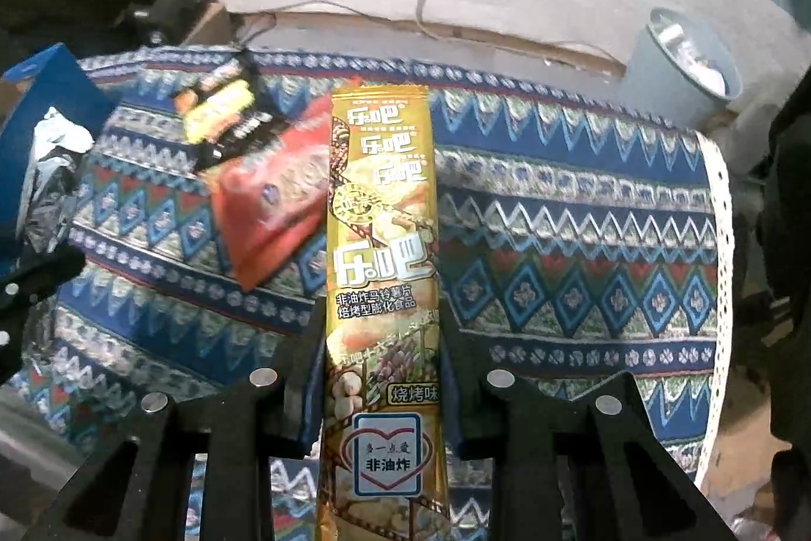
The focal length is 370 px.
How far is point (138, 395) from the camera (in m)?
0.21
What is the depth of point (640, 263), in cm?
22.0
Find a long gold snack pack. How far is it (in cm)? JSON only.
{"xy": [382, 483], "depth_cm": 7.7}
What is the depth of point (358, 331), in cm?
9.6
